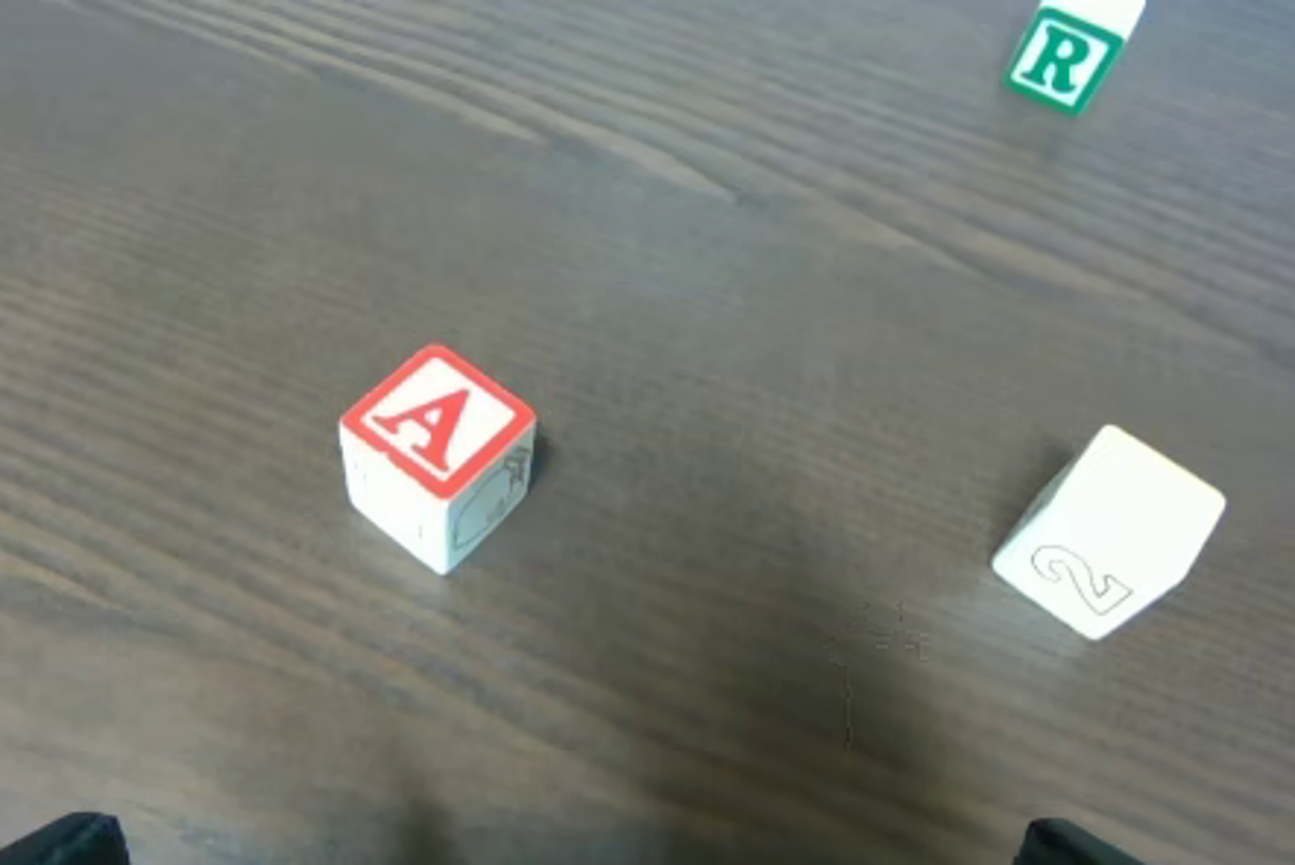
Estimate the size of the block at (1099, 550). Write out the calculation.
Real size ≈ 4.1 cm
Edge pixels: (1057, 613), (1163, 458)
Size in pixels = √((1163 − 1057)² + (613 − 458)²) = 188 px
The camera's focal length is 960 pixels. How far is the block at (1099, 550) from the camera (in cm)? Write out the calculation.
Depth = focal length × real size / size in pixels = 960 × 4.1 / 188 = 20.9 cm
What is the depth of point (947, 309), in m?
0.27
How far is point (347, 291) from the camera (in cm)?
25.2
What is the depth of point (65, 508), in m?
0.21
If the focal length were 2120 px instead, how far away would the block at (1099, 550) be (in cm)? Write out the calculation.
Depth = focal length × real size / size in pixels = 2120 × 4.1 / 188 = 46.2 cm
